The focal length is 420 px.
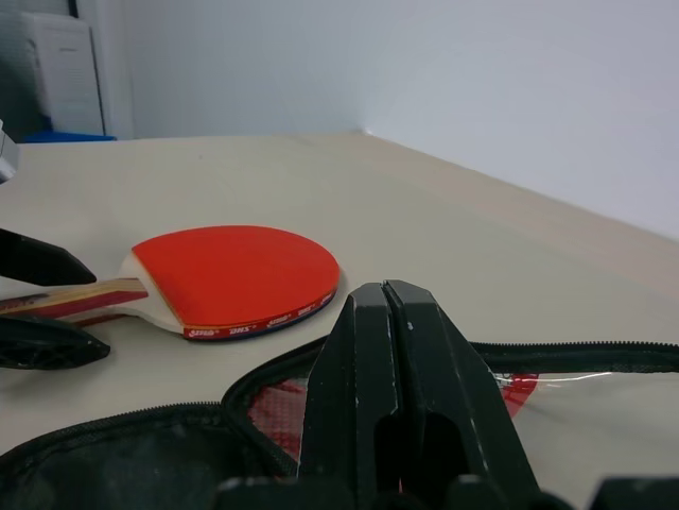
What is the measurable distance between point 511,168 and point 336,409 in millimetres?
676

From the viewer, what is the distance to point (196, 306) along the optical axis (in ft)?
0.877

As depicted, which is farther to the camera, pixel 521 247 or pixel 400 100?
pixel 400 100

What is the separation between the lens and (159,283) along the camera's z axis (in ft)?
0.938

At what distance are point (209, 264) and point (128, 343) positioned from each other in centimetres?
8.8

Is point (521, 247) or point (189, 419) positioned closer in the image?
point (189, 419)

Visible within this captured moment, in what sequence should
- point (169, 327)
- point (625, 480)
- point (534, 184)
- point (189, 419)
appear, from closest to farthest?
point (625, 480), point (189, 419), point (169, 327), point (534, 184)

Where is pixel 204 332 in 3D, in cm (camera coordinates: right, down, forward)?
(-7.8, 4.5, 25.2)

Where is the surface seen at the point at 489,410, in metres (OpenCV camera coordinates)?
(0.023, 0.022, 0.061)

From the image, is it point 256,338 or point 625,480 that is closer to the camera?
point 625,480

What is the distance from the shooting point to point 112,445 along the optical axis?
17.2 cm

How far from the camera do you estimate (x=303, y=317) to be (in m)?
0.289

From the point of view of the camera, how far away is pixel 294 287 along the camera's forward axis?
11.96 inches

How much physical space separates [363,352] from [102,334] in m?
0.236

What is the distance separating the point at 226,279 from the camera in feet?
0.989

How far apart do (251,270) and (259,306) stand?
0.158 feet

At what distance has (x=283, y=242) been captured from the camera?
0.366 metres

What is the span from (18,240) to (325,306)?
7.79 inches

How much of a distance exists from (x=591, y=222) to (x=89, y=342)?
1.892 feet

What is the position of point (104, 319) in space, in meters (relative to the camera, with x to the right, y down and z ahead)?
(-0.144, 0.039, 0.261)

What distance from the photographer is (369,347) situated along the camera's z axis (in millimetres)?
69

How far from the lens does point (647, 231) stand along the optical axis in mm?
535

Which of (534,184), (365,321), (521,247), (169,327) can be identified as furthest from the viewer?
(534,184)
